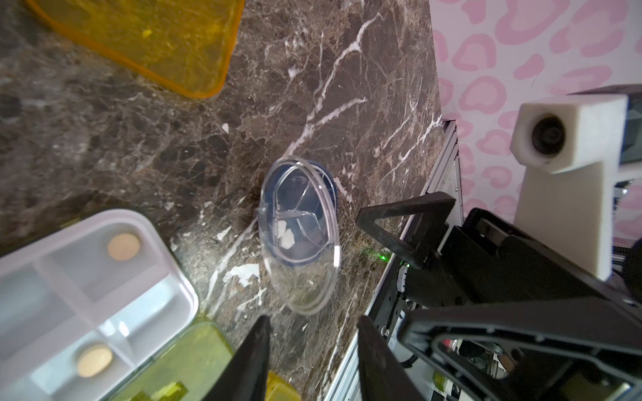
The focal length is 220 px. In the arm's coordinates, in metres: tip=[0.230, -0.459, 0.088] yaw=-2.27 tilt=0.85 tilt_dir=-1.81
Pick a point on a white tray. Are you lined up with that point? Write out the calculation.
White tray: pixel (77, 299)
Spot straight below the gripper: (230, 271)
Offset right in the picture ≈ -0.068 m
Offset up in the picture ≈ 0.017 m (as if seen from straight overhead; perspective puts the point's pixel below the landing spot)
Picture right, in the arm's axes = (cos(yaw), sin(yaw)) = (cos(-2.27), sin(-2.27)) = (-0.644, -0.765)
Picture up, in the arm's axes = (-sin(yaw), cos(yaw)) = (0.765, -0.644)
Move = offset right · picture right + offset up · picture up = -0.068 · (-0.644, -0.765) + 0.017 · (0.765, -0.644) = (0.057, 0.041) m
Target = tip + move = (0.230, -0.459) + (0.057, 0.041) = (0.287, -0.418) m
Length of the move = √(0.057² + 0.041²) = 0.070 m
Lined up (within 0.02 m)? 0.070 ≥ 0.02, so no
